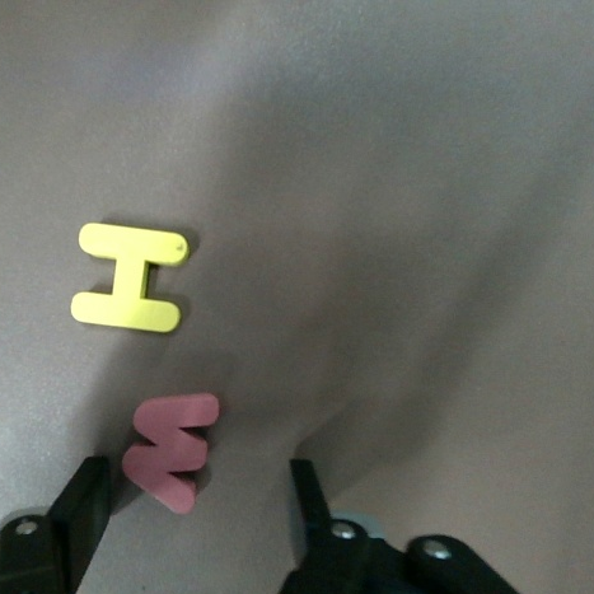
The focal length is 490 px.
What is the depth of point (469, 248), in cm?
15.0
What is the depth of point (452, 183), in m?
0.15
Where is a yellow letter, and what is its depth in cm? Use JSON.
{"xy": [132, 247], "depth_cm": 14.2}
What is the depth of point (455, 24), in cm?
14.8
